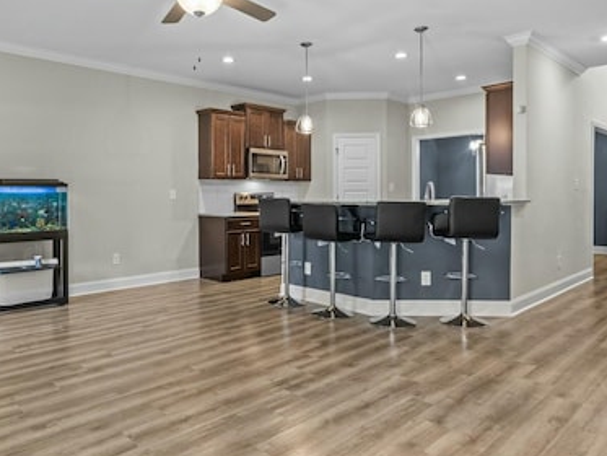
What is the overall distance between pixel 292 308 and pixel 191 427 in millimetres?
2515

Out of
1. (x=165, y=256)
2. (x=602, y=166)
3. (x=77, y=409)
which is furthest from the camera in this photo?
(x=602, y=166)

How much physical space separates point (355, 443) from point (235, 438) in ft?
1.81

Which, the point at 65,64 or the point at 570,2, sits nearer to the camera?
the point at 570,2

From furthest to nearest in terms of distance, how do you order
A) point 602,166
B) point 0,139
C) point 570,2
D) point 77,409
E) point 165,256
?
point 602,166, point 165,256, point 0,139, point 570,2, point 77,409

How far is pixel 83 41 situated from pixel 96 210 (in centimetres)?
188

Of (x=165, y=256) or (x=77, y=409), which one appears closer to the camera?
(x=77, y=409)

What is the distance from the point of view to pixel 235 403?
269 centimetres

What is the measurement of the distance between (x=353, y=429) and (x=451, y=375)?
3.32 ft

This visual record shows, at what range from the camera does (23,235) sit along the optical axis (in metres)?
4.58

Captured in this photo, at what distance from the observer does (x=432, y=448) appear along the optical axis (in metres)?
2.28

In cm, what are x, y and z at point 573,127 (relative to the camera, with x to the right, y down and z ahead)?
(318, -120, 599)

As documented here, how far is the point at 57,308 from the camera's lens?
4.76 metres

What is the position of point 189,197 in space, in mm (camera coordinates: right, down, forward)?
(-1552, -413, 6495)

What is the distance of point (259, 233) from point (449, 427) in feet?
14.7

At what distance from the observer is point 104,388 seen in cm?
286

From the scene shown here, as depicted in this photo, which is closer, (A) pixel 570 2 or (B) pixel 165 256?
(A) pixel 570 2

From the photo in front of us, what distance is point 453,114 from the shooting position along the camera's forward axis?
25.5 feet

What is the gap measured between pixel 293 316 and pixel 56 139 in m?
3.23

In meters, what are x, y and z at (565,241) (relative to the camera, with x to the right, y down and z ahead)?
(3.00, 0.14, 5.90)

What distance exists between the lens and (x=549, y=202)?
5442 mm

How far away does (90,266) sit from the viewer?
548 centimetres

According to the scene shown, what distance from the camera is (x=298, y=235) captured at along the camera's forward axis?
17.4 ft
